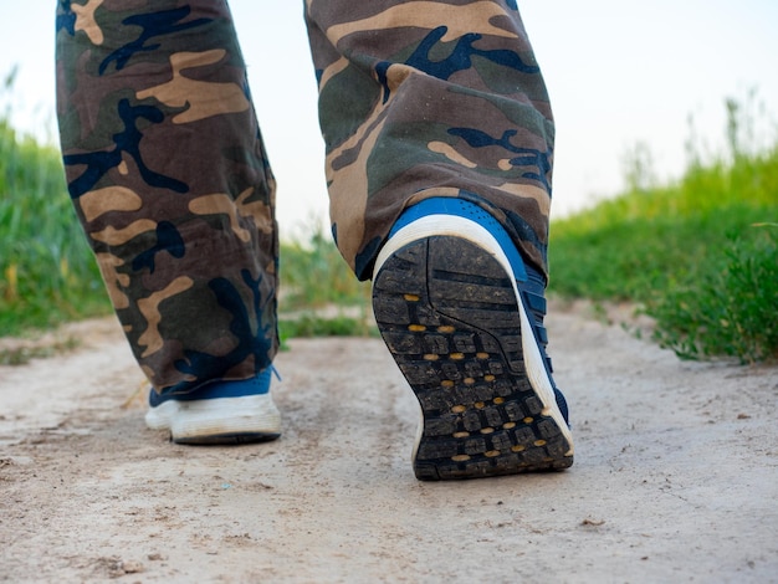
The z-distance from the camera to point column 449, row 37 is 95.9 centimetres.
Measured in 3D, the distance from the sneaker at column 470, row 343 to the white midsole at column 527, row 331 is 4.3 centimetres.
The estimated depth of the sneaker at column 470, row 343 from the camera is 91.2 centimetres.
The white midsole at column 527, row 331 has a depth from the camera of 93.2 centimetres.
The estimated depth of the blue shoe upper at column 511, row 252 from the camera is 93.6 centimetres.
